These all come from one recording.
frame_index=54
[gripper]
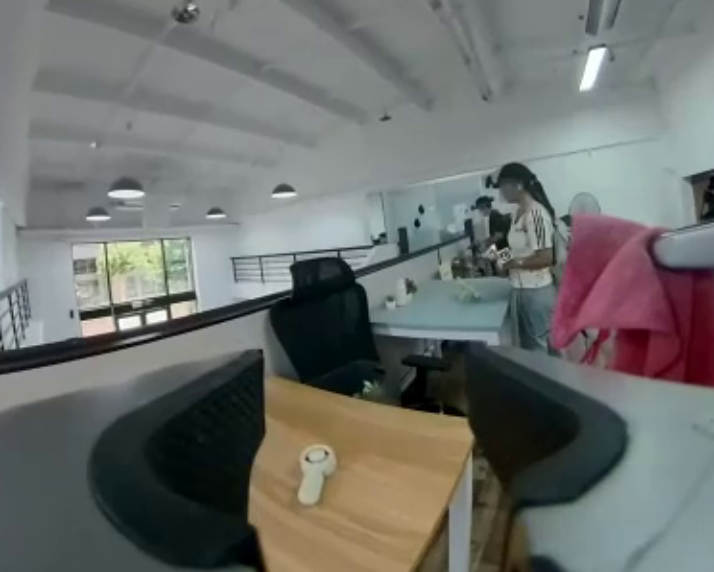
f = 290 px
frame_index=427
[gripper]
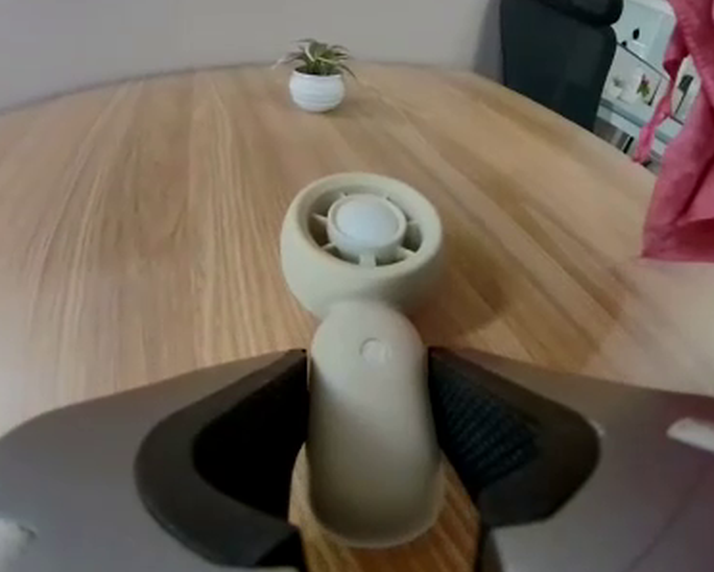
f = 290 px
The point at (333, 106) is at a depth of 0.27 meters.
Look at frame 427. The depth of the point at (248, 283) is 0.15 meters.
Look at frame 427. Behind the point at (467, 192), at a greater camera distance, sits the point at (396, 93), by 0.14 meters.
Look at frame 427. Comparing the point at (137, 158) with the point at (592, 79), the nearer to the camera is the point at (137, 158).
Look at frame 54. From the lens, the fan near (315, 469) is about 0.56 meters away.
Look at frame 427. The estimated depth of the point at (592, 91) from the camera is 0.62 meters.
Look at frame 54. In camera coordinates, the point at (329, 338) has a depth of 1.32 meters.
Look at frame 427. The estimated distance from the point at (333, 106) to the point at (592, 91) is 0.95 meters.
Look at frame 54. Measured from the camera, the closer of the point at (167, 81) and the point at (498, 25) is the point at (498, 25).
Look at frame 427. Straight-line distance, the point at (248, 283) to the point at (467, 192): 0.18 meters.
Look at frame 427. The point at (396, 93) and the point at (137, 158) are 0.35 meters apart.
